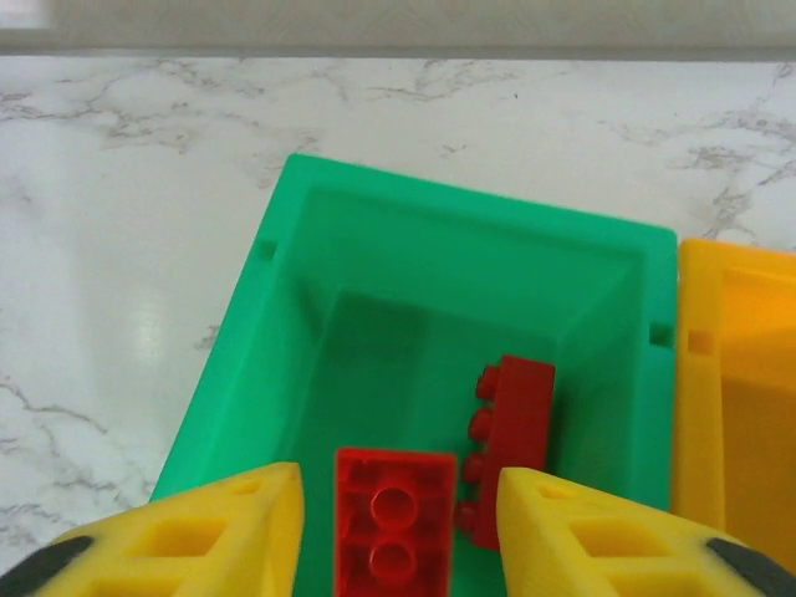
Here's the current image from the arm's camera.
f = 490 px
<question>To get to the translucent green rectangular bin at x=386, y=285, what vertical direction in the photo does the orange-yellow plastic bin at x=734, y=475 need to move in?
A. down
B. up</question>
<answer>B</answer>
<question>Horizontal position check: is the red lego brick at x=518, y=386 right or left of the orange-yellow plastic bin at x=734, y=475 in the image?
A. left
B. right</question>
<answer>A</answer>
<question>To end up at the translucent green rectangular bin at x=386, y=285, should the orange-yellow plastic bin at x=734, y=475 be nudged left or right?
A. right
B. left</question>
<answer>B</answer>
